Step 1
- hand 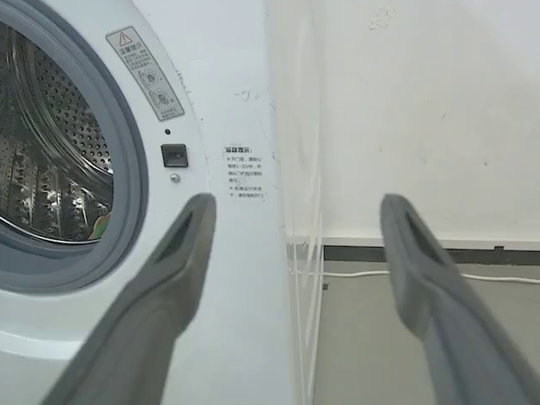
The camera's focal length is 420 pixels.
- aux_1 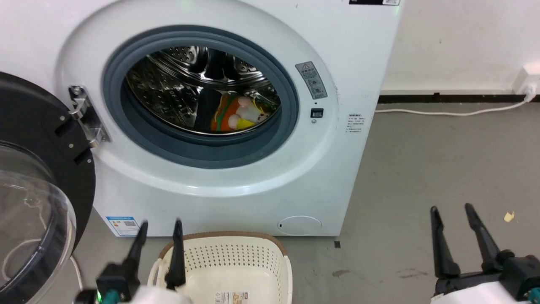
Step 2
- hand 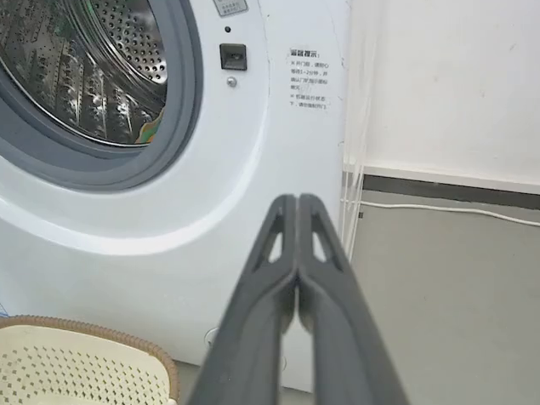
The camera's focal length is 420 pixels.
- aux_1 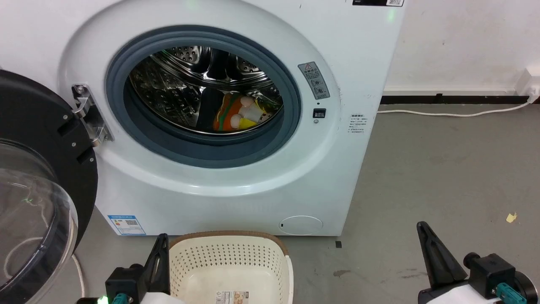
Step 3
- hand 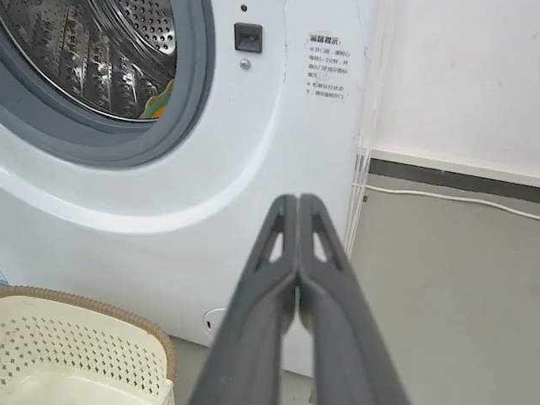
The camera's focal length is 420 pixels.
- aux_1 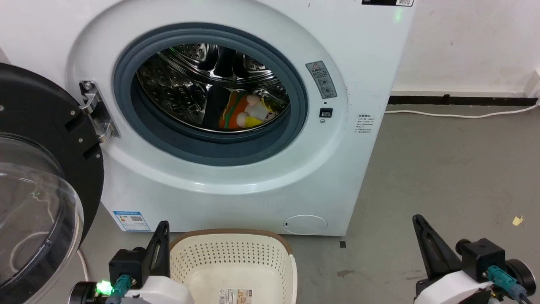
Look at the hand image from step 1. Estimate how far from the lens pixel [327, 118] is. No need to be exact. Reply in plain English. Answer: The photo places pixel [327, 118] at a depth of 34 inches.
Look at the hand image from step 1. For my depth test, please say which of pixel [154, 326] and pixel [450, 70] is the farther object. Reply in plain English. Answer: Between pixel [154, 326] and pixel [450, 70], the greater distance from the camera belongs to pixel [450, 70].
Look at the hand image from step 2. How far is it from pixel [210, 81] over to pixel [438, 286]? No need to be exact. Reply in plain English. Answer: Pixel [438, 286] lies at a distance from pixel [210, 81] of about 23 inches.
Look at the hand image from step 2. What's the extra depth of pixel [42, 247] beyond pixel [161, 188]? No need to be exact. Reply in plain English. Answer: From the viewpoint, pixel [42, 247] is farther than pixel [161, 188] by approximately 4 inches.
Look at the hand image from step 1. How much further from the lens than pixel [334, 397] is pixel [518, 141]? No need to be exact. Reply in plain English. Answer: The range offset of pixel [518, 141] beyond pixel [334, 397] is 5 inches.
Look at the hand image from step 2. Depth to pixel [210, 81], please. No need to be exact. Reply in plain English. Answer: The scene depth at pixel [210, 81] is 14 inches.
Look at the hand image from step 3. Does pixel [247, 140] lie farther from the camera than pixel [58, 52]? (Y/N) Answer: N.
